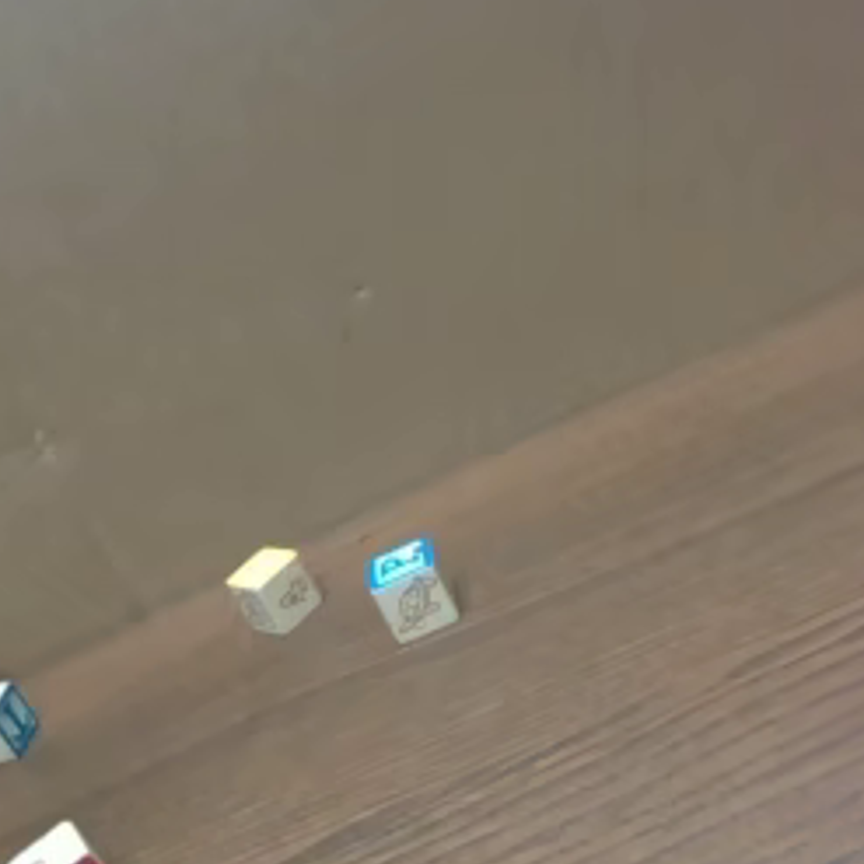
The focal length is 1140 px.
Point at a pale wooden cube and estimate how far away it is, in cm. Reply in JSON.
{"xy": [411, 592], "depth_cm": 49.4}
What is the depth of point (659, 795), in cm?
35.3
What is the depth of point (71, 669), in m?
0.646
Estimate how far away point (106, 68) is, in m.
0.546
